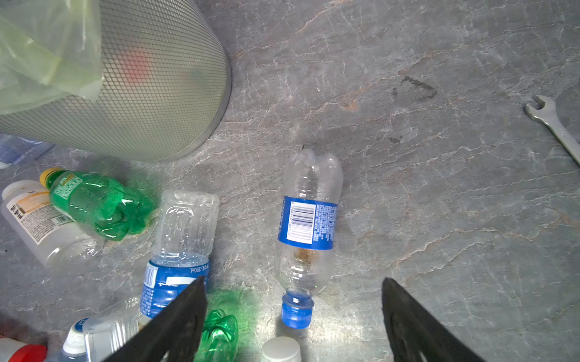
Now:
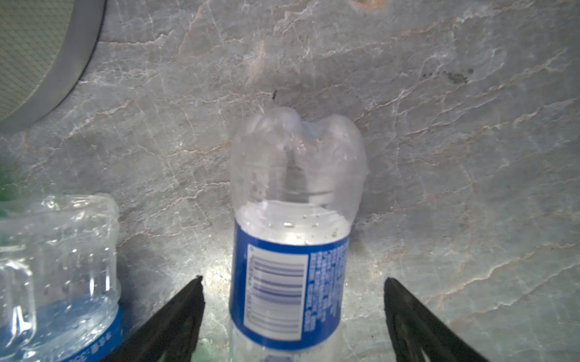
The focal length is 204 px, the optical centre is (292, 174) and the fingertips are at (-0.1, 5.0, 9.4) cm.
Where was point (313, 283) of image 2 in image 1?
[317, 218]
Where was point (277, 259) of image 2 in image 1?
[302, 206]
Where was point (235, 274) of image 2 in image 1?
[284, 218]
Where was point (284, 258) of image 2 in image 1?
[305, 205]
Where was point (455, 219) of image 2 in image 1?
[401, 213]
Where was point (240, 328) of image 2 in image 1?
[284, 241]
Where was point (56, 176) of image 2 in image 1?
[185, 184]
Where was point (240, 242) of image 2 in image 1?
[287, 203]
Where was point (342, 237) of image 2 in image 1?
[331, 202]
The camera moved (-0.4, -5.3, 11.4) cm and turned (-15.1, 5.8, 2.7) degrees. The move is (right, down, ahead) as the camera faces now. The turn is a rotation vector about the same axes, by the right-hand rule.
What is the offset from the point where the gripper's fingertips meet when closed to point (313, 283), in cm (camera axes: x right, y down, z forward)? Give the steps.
Same point in image 1: (317, 218)
Lens distortion: small
Corrected for the turn = (317, 218) rotated by (15.1, -5.8, -2.7) degrees = (297, 163)
Shift in y = 163 - 283 = -120 px
Pixels from centre = 163 - 174 = -11 px
Depth = (focal length * move down - pixels from centre * move ahead) / shift = (204 * (-5.3) - (-11) * 11.4) / (-120) = (-1081.2 - (-125.4)) / (-120) = -955.8 / (-120) = 8.0 cm
Right of the camera: about 0.8 cm
Down from the camera: about 4.0 cm
Offset = (right, down, depth) - fingertips = (0.8, 4.0, 8.0) - (-0.1, 5.0, 9.4) = (0.9, -1.0, -1.4) cm
Is that point where the fingertips would close? maybe
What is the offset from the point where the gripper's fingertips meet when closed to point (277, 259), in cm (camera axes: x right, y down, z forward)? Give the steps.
Same point in image 1: (302, 206)
Lens distortion: small
Corrected for the turn = (302, 206) rotated by (15.1, -5.8, -2.7) degrees = (281, 152)
Shift in y = 152 - 259 = -107 px
Pixels from centre = 152 - 174 = -22 px
Depth = (focal length * move down - pixels from centre * move ahead) / shift = (204 * (-5.3) - (-22) * 11.4) / (-107) = (-1081.2 - (-250.8)) / (-107) = -830.4 / (-107) = 7.8 cm
Right of the camera: about -0.6 cm
Down from the camera: about 3.0 cm
Offset = (right, down, depth) - fingertips = (-0.6, 3.0, 7.8) - (-0.1, 5.0, 9.4) = (-0.5, -2.0, -1.6) cm
Is that point where the fingertips would close? no
